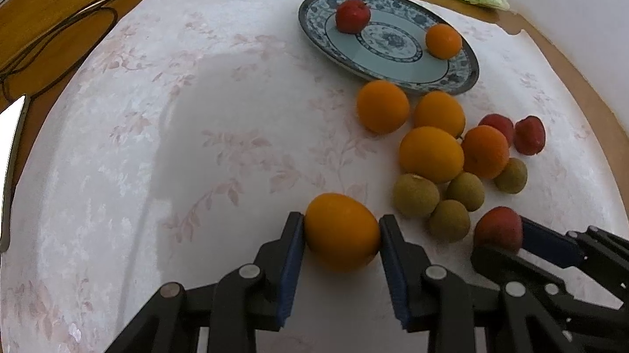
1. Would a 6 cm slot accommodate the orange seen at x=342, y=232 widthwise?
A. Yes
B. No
A
